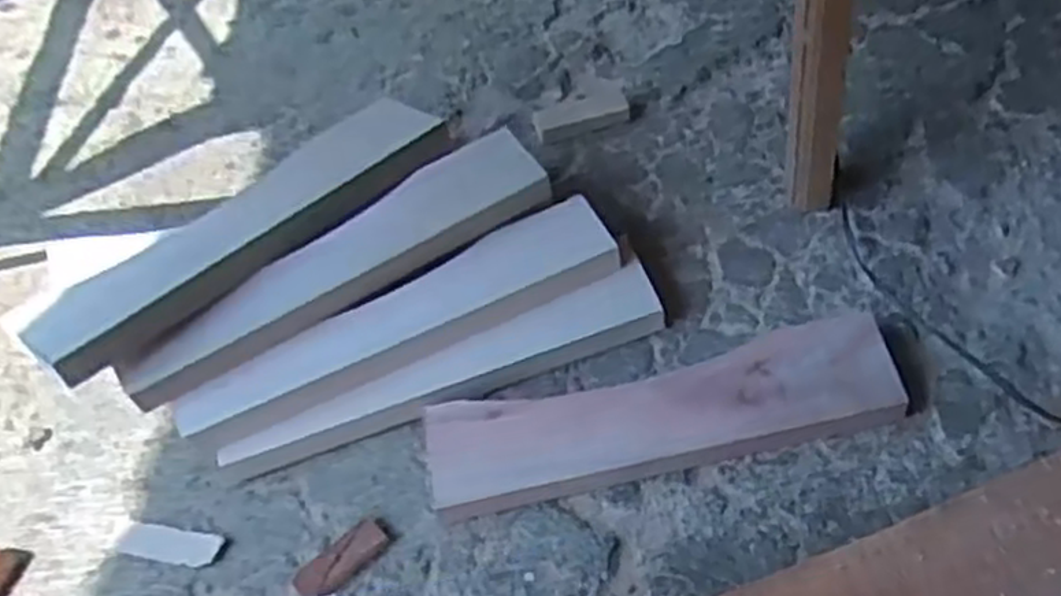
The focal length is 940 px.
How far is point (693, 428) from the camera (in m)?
0.644
